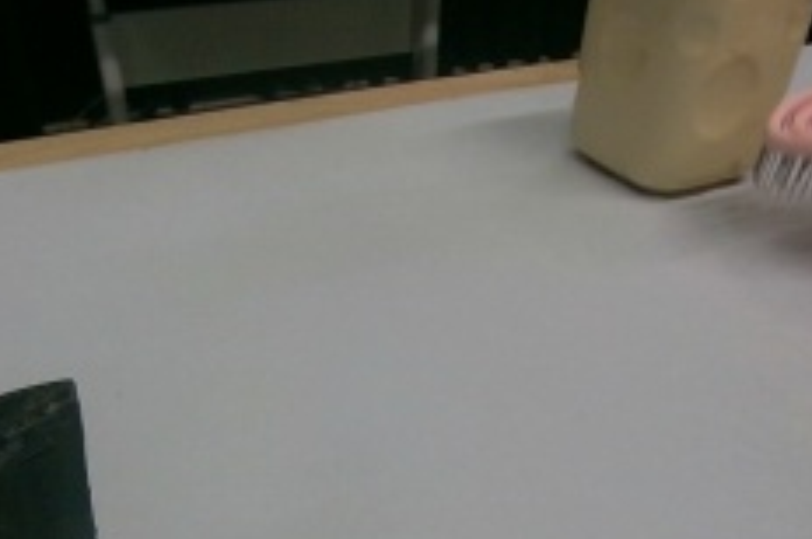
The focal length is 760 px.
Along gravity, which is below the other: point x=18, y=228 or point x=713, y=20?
point x=18, y=228
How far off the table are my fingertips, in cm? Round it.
9
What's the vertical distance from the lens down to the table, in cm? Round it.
16
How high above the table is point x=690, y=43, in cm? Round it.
8
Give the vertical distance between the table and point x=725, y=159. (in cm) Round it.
2
